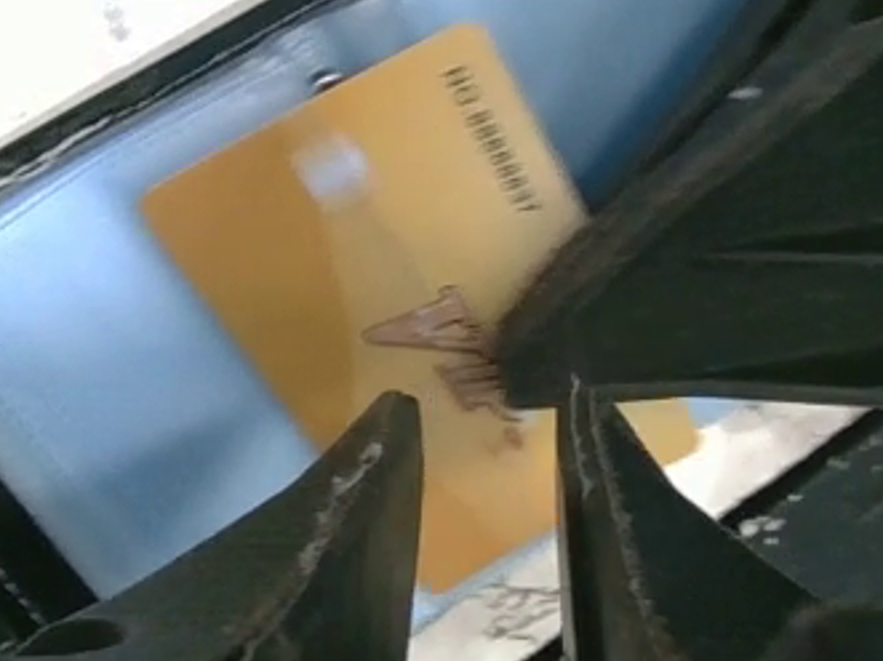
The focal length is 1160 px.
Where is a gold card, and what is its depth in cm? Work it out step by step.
Location: (361, 230)
Edge pixels: (281, 399), (569, 235)
Size in the image = sqrt((569 - 281)^2 + (399 - 235)^2) = 331 px
Actual size ≈ 4.9 cm
Depth = focal length * actual size / size in the image = 1160 * 4.9 / 331 = 17.2 cm
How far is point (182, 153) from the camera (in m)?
0.157
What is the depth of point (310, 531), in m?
0.096
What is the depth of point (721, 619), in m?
0.076
